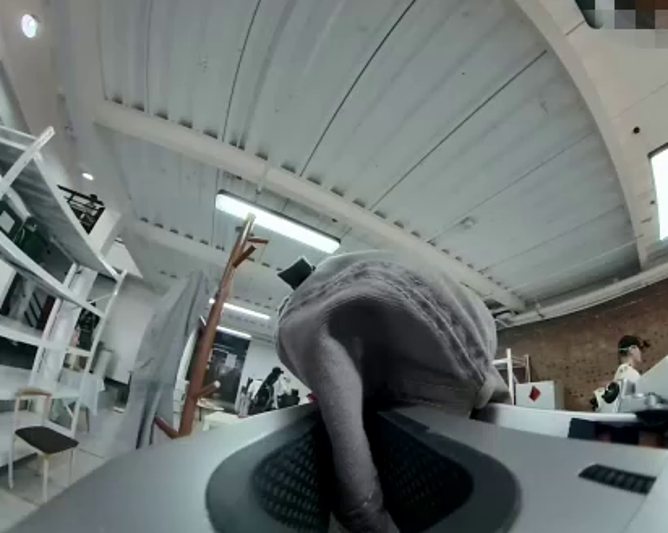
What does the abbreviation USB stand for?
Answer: Universal Serial Bus
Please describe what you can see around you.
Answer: I'm looking up in a workshop-like room with a white ribbed ceiling, long bright lights and a brick wall on the right. A person in a grey top is bending over close to me, with an arm reaching down toward a dark mesh-patterned surface. There are white shelves and a chair on the left, a wooden coat stand with a grey garment, and other people in the background.
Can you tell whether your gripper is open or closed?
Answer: No, I can't tell from this view, because no gripper jaws are clearly visible.
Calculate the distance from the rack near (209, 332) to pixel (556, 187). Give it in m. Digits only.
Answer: 2.67
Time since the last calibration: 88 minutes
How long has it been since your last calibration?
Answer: 88 minutes
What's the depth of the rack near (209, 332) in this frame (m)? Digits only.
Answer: 0.64
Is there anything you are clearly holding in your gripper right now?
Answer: No, I can't see any object clearly held in my gripper.
